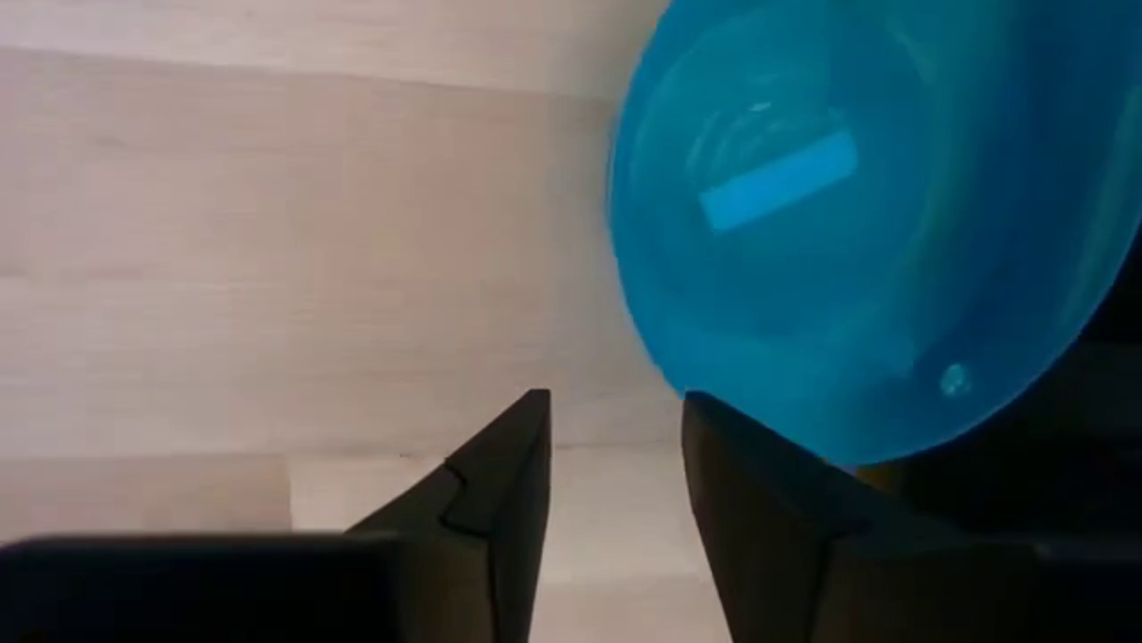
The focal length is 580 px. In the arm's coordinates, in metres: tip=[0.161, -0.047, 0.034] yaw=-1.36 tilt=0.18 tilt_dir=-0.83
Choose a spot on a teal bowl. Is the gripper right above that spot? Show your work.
Teal bowl: at (857, 233)
Spot straight below the gripper: (578, 338)
Error right in the picture ≈ 0.073 m
Error up in the picture ≈ 0.028 m
Picture right, in the arm's axes = (cos(yaw), sin(yaw)) = (cos(-1.36), sin(-1.36)) = (0.209, -0.978)
Picture up, in the arm's axes = (-sin(yaw), cos(yaw)) = (0.978, 0.209)
Move = error right · picture right + error up · picture up = 0.073 · (0.209, -0.978) + 0.028 · (0.978, 0.209) = (0.043, -0.066) m
Target = tip + move = (0.161, -0.047) + (0.043, -0.066) = (0.204, -0.113) m
Distance to move = √(0.043² + (-0.066)²) = 0.079 m
Lined up (within 0.02 m)? 0.079 ≥ 0.02, so no
